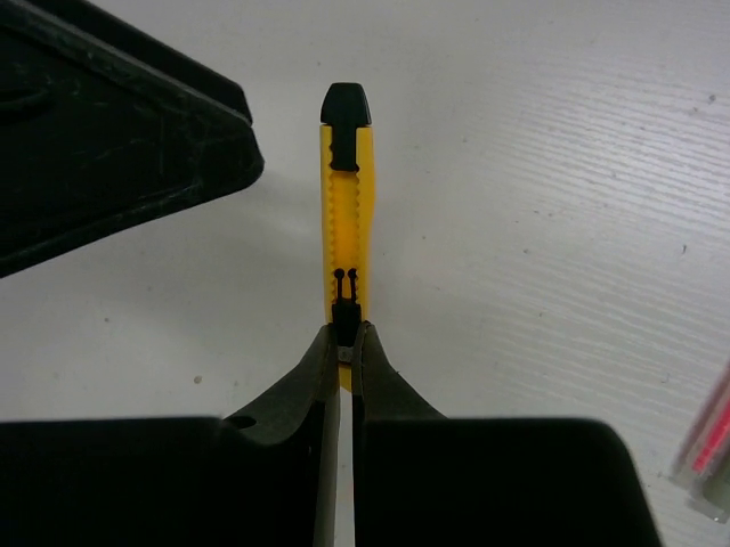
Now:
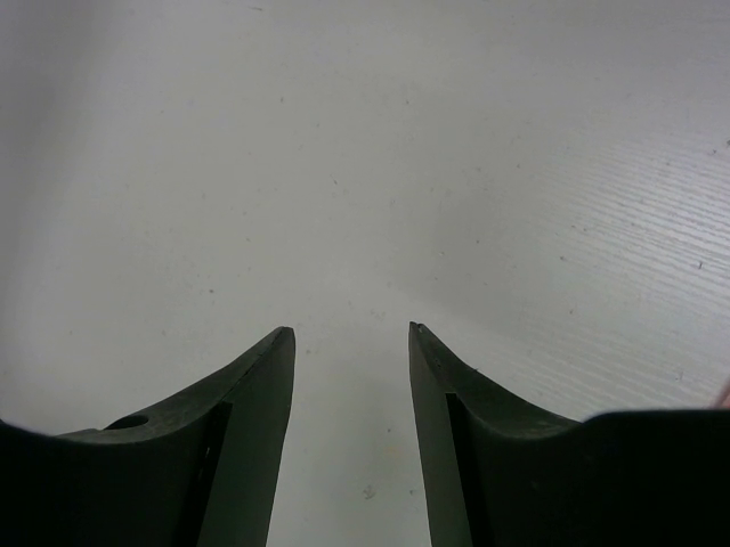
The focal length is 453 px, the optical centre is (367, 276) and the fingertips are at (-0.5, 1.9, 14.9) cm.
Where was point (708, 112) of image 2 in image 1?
[685, 60]
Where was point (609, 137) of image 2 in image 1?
[571, 98]
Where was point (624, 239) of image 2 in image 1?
[597, 224]
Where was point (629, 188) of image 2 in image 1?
[598, 161]
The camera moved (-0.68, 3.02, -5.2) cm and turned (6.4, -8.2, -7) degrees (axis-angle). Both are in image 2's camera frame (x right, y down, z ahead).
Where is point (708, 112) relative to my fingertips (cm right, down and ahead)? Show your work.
Match in image 1: (685, 60)
Lens distortion: small
Corrected for the turn = (685, 60) rotated by (-6.4, 8.2, 7) degrees = (800, 144)
Disparity in x = 800 - 708 = 92 px
Pixels from centre = 800 - 367 = 433 px
Depth = (focal length · move right - pixels from centre · move ahead) / disparity = (453 · (-0.68) - 433 · (-5.2)) / 92 = (-308.04 - (-2251.6)) / 92 = 1943.56 / 92 = 21.1 cm
Right of the camera ≈ 16.2 cm
Down from the camera ≈ -7.8 cm
Offset = (right, down, depth) - fingertips = (16.2, -7.8, 21.1) - (-0.5, 1.9, 14.9) = (16.7, -9.7, 6.2) cm
Between the fingers? no
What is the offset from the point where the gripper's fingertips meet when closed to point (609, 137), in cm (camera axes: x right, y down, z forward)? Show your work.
Match in image 1: (571, 98)
Lens distortion: small
Corrected for the turn = (571, 98) rotated by (-6.4, 8.2, 7) degrees = (665, 173)
Disparity in x = 665 - 609 = 56 px
Pixels from centre = 665 - 367 = 298 px
Depth = (focal length · move right - pixels from centre · move ahead) / disparity = (453 · (-0.68) - 298 · (-5.2)) / 56 = (-308.04 - (-1549.6)) / 56 = 1241.56 / 56 = 22.2 cm
Right of the camera ≈ 12.1 cm
Down from the camera ≈ -6.9 cm
Offset = (right, down, depth) - fingertips = (12.1, -6.9, 22.2) - (-0.5, 1.9, 14.9) = (12.6, -8.8, 7.3) cm
Between the fingers? no
